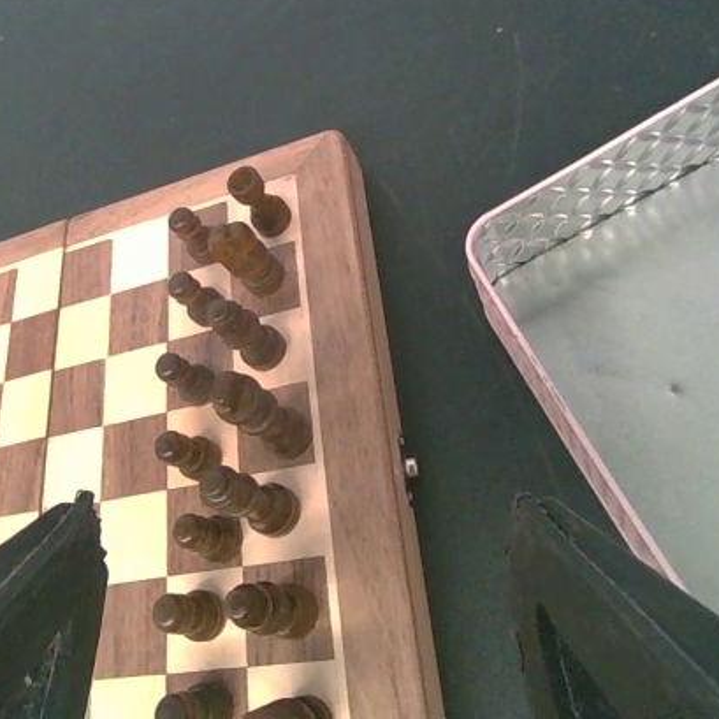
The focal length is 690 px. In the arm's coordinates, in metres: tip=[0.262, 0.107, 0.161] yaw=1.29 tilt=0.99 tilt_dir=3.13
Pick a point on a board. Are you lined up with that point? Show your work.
Board: pixel (51, 410)
Going straight down, the gripper lands at: (479, 607)
Offset right in the image ≈ -0.166 m
Offset up in the image ≈ 0.079 m
Image right, in the arm's axes = (cos(yaw), sin(yaw)) = (cos(1.29), sin(1.29)) = (0.277, 0.961)
Image up, in the arm's axes = (-sin(yaw), cos(yaw)) = (-0.961, 0.277)
Move = offset right * image right + offset up * image up = -0.166 * (0.277, 0.961) + 0.079 * (-0.961, 0.277) = (-0.122, -0.138) m
Goal = tip + move = (0.262, 0.107) + (-0.122, -0.138) = (0.140, -0.031) m
Distance to move = sqrt((-0.122)^2 + (-0.138)^2) = 0.184 m
Lined up (within 0.02 m)? 0.184 >= 0.02, so no
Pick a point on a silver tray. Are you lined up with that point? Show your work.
Silver tray: pixel (665, 287)
Going straight down, the gripper lands at: (479, 607)
Offset right in the image ≈ 0.075 m
Offset up in the image ≈ 0.100 m
Image right, in the arm's axes = (cos(yaw), sin(yaw)) = (cos(1.29), sin(1.29)) = (0.277, 0.961)
Image up, in the arm's axes = (-sin(yaw), cos(yaw)) = (-0.961, 0.277)
Move = offset right * image right + offset up * image up = 0.075 * (0.277, 0.961) + 0.100 * (-0.961, 0.277) = (-0.075, 0.100) m
Goal = tip + move = (0.262, 0.107) + (-0.075, 0.100) = (0.187, 0.207) m
Distance to move = sqrt((-0.075)^2 + 0.100^2) = 0.125 m
Lined up (within 0.02 m)? 0.125 >= 0.02, so no
